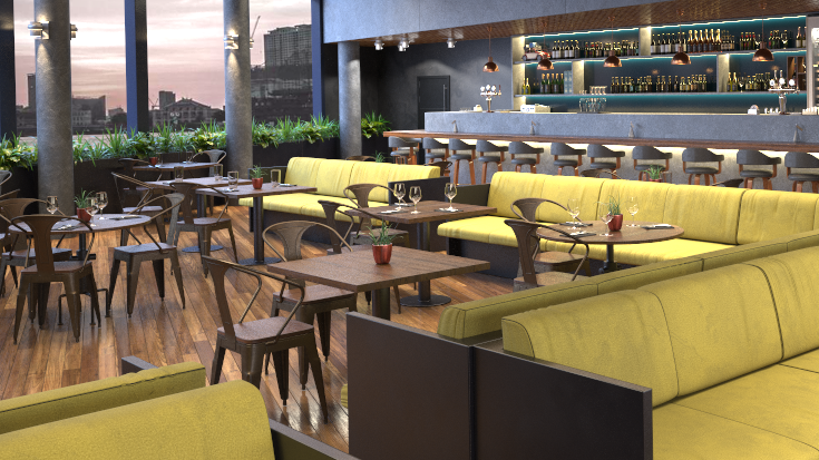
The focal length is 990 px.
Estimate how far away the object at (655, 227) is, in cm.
684.3
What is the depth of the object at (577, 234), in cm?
655.5
